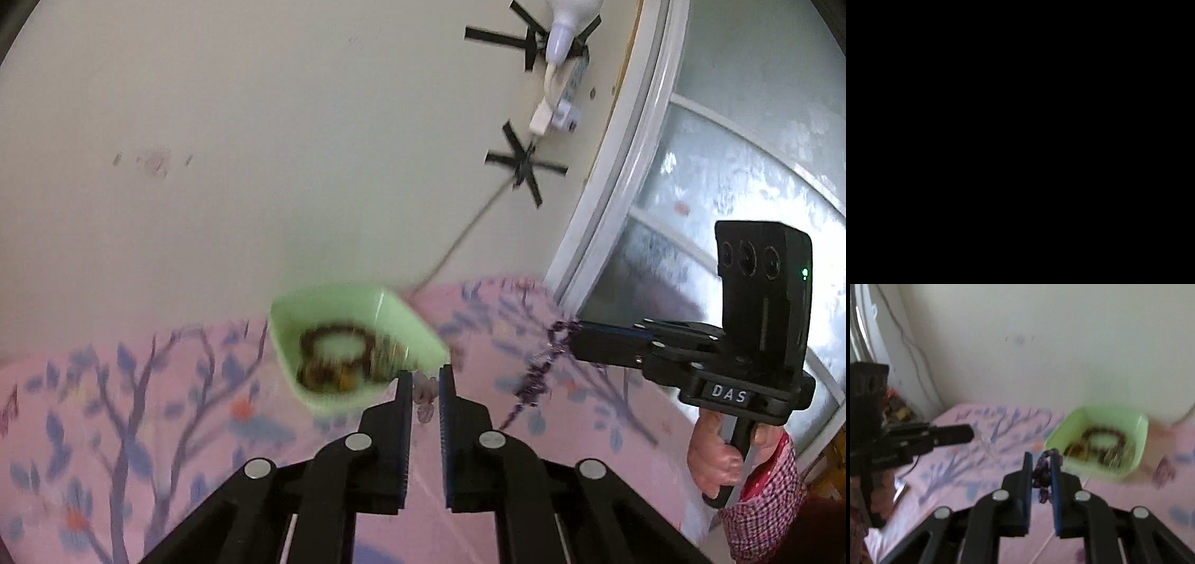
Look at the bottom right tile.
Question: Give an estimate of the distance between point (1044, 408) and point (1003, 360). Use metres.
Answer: 0.174 metres

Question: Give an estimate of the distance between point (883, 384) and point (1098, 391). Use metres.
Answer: 0.397 metres

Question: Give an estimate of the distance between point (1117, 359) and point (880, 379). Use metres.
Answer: 0.389 metres

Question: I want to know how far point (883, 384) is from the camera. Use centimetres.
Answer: I'd estimate 18.7 centimetres.

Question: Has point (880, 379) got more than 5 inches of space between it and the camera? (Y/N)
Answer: Y

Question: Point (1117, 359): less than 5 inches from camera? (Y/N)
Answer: N

